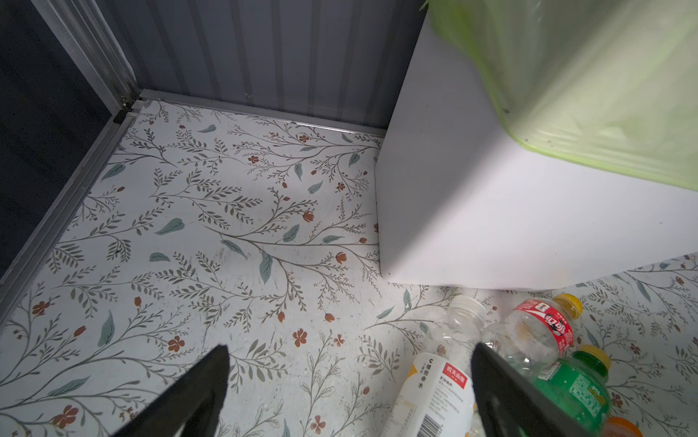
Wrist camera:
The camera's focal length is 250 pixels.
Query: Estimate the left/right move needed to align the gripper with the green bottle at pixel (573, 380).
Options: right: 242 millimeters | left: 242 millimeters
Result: right: 242 millimeters
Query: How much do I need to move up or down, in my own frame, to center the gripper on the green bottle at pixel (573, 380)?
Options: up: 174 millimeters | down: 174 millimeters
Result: down: 174 millimeters
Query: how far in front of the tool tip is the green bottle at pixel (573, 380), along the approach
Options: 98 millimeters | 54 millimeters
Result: 98 millimeters
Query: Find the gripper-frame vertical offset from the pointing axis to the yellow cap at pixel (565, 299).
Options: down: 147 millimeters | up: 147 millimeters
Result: down: 147 millimeters
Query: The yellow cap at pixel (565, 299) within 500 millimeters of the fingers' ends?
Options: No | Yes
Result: Yes
